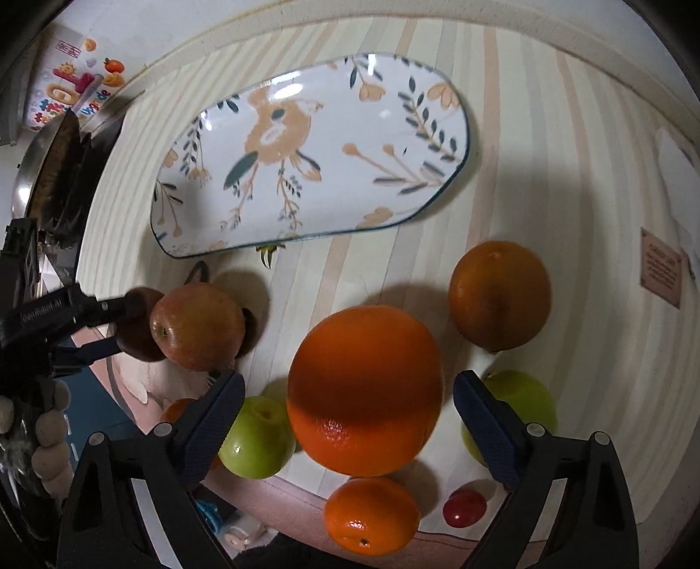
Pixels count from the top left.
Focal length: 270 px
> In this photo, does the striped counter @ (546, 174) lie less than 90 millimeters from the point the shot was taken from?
No
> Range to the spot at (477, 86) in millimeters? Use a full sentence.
The spot at (477, 86) lies at roughly 149 millimeters from the camera.
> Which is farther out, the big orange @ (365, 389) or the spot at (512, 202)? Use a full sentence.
Of the big orange @ (365, 389) and the spot at (512, 202), the more remote from the camera is the spot at (512, 202).
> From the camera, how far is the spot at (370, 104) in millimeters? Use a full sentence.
The spot at (370, 104) lies at roughly 163 millimeters from the camera.
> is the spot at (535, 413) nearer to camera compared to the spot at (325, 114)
Yes
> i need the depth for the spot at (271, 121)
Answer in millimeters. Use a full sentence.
In this image, the depth of the spot at (271, 121) is roughly 187 millimeters.
